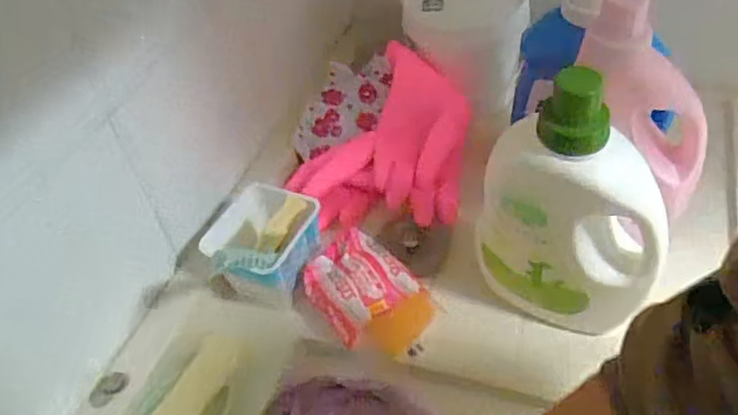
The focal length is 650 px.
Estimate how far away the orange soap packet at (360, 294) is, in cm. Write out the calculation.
Opposite edges: (321, 251), (419, 345)
Real size ≈ 14.1 cm
Size in the image = √((419 − 321)² + (345 − 251)²) = 136 px
Depth = focal length × real size / size in the image = 650 × 14.1 / 136 = 67.4 cm
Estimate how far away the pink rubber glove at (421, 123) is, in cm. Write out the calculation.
Opposite edges: (438, 68), (417, 224)
Real size ≈ 19.5 cm
Size in the image = √((438 − 417)² + (224 − 68)²) = 157 px
Depth = focal length × real size / size in the image = 650 × 19.5 / 157 = 80.7 cm
